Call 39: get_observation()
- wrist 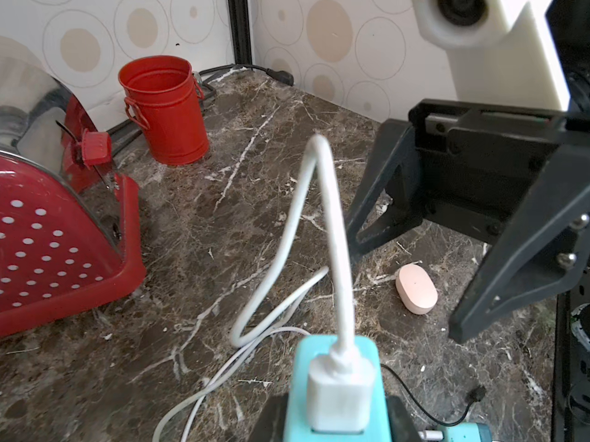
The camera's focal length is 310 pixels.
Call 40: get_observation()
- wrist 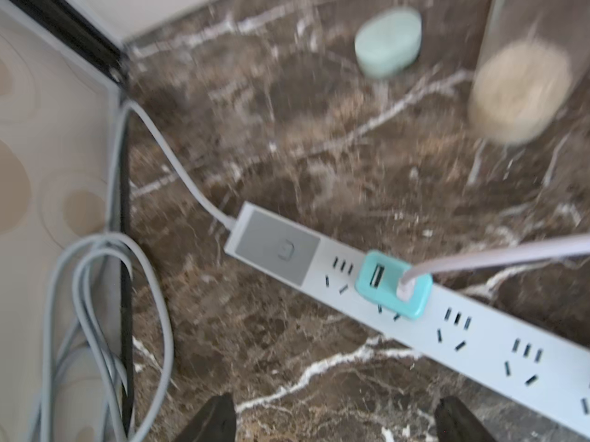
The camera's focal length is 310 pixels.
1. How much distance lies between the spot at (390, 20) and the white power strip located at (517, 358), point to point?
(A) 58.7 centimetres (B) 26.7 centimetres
(B) 26.7 centimetres
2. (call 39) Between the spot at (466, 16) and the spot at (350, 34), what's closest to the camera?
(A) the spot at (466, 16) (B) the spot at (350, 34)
(A) the spot at (466, 16)
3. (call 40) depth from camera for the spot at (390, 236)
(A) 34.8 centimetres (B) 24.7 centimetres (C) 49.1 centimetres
(B) 24.7 centimetres
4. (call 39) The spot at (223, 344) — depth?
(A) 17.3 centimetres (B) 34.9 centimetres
(B) 34.9 centimetres
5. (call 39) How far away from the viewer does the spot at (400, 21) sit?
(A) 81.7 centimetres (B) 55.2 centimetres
(B) 55.2 centimetres
